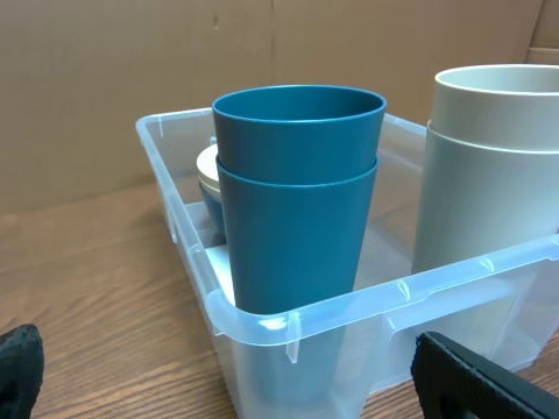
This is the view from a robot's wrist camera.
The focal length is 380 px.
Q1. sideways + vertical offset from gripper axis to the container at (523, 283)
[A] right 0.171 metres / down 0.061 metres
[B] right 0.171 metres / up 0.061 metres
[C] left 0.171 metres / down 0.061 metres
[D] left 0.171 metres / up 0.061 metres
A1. A

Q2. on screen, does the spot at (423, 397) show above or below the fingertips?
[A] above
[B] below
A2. B

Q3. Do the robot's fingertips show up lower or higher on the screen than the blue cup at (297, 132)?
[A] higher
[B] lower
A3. B

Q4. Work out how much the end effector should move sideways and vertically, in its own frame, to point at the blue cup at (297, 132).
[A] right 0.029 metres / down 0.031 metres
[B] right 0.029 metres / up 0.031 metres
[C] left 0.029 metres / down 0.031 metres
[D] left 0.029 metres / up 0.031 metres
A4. B

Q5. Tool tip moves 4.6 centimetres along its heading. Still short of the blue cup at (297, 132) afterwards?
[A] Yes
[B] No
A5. A

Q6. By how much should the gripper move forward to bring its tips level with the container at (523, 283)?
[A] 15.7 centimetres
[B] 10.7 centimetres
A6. B

